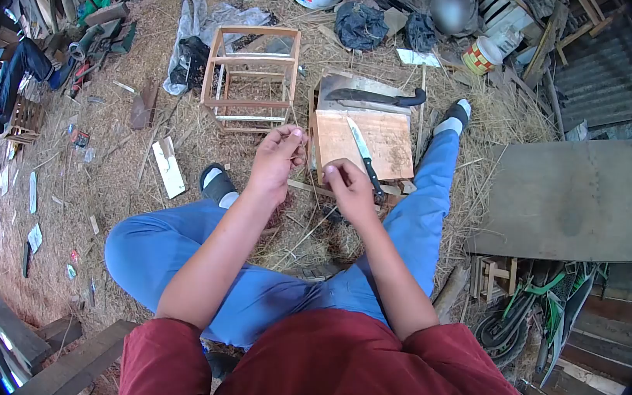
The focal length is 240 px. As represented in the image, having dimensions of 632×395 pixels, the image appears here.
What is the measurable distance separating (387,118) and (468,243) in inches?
27.21

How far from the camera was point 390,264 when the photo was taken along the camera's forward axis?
39.6cm

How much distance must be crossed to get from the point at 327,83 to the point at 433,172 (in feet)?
1.404

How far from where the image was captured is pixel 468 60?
0.922m

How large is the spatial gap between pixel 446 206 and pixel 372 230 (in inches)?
13.95

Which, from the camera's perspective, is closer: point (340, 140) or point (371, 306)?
point (371, 306)

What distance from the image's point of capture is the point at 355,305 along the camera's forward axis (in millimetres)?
438

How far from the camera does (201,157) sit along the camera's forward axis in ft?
2.548

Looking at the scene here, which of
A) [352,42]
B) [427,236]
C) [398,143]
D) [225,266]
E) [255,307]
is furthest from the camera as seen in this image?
[352,42]

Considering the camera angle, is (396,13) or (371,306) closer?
(371,306)

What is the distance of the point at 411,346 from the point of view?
322mm

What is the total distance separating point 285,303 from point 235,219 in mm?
198

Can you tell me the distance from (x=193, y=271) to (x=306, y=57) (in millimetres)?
871

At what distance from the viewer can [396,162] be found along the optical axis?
0.644 meters

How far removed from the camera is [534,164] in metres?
0.727

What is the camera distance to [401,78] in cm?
89.3

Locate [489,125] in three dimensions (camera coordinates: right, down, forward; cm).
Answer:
(81.2, -33.3, 85.7)

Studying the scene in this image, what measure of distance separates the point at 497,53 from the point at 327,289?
4.745ft

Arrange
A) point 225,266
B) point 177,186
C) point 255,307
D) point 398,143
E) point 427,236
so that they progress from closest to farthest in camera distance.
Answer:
point 225,266, point 255,307, point 427,236, point 398,143, point 177,186

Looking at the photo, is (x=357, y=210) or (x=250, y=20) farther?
(x=250, y=20)

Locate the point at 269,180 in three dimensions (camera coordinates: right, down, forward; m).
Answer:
(-0.070, -0.025, 0.354)

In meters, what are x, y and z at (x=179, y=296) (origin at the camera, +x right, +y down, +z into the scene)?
(-0.190, 0.139, 0.273)

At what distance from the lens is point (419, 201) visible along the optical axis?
61.4cm
